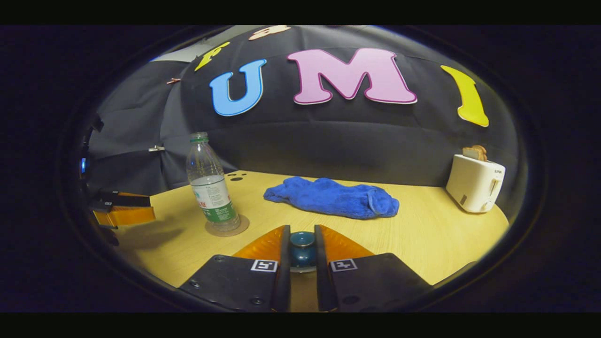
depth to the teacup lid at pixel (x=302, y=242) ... 11 cm
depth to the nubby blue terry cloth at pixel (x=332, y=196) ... 33 cm
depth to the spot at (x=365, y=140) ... 38 cm
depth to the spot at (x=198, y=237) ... 19 cm
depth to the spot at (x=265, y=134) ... 50 cm
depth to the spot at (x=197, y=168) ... 17 cm
